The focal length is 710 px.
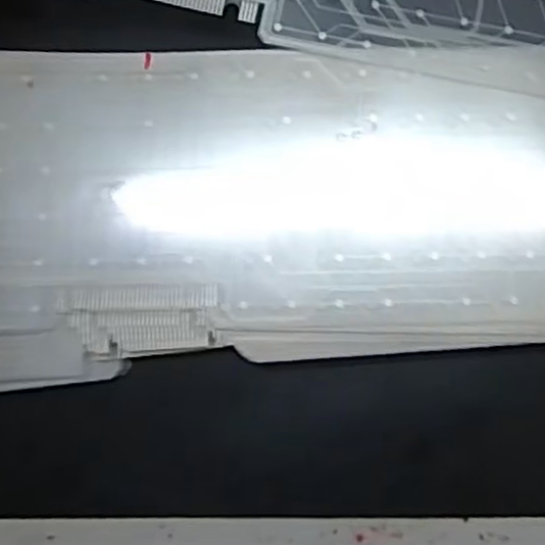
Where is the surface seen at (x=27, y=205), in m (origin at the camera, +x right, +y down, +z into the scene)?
(-0.095, -0.028, 0.298)

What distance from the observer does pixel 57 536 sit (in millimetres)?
309

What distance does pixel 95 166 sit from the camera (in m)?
0.30

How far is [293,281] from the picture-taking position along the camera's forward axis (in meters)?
0.28

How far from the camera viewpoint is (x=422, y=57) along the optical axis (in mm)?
277

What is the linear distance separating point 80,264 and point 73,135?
5.3 cm

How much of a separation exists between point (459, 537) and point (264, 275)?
0.13 meters

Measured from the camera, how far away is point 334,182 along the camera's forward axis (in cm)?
27.9

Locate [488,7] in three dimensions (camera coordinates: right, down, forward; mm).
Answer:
(90, -110, 275)

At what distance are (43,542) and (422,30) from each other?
0.26 meters

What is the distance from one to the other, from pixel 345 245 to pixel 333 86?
6.5 centimetres

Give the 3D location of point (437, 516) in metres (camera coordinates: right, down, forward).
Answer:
(0.067, 0.096, 0.284)

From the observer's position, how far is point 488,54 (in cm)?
27.3

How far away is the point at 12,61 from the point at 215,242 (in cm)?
11.5

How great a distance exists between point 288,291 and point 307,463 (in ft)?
0.23

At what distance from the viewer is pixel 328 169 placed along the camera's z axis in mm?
280

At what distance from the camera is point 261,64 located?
288 mm

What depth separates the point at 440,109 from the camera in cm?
27.5
